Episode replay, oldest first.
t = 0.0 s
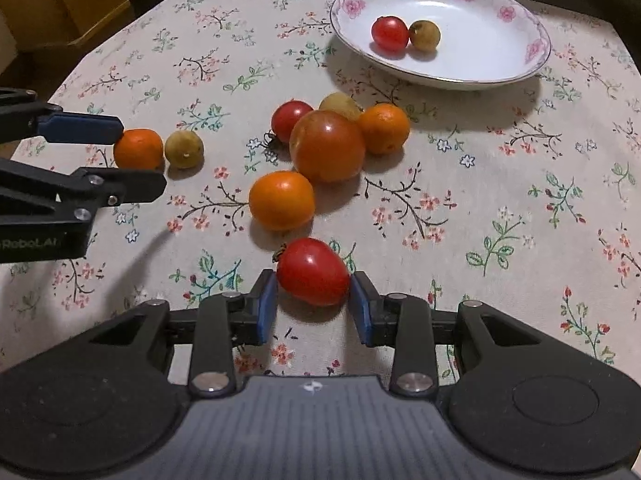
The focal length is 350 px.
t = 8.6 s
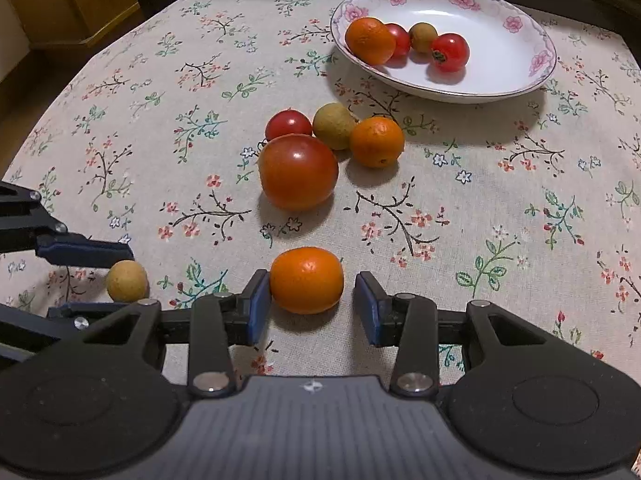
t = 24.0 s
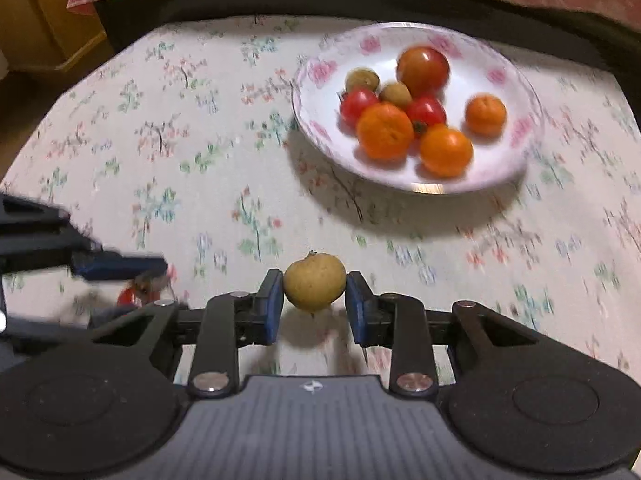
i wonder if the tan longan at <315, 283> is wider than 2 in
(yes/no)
No.
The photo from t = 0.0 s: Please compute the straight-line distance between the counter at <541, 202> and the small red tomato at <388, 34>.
6.2 in.
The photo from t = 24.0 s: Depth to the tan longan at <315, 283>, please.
5.1 in.
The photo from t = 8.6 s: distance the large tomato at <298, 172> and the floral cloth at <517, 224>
4.8 in.
